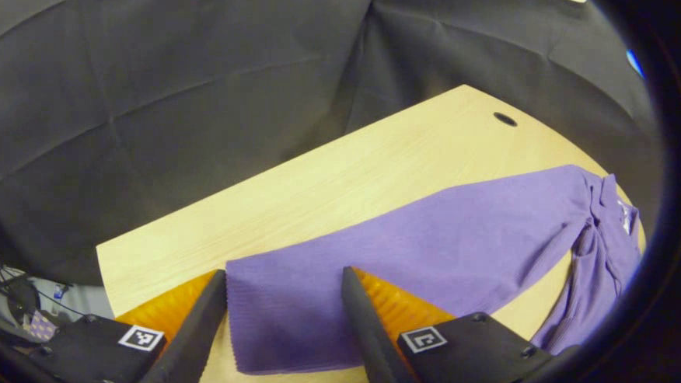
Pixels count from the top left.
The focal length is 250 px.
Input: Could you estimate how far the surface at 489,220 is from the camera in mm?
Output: 209 millimeters
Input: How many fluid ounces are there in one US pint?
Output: There are 16 US fluid ounces in one US pint.
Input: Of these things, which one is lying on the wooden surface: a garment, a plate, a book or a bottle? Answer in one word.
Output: Garment
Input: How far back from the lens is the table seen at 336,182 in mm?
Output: 230 millimeters
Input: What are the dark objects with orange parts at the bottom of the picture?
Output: They are the two fingers of a gripper.
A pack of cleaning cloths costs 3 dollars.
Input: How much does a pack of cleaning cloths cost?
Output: 3 dollars
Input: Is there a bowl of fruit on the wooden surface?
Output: No, there isn't.
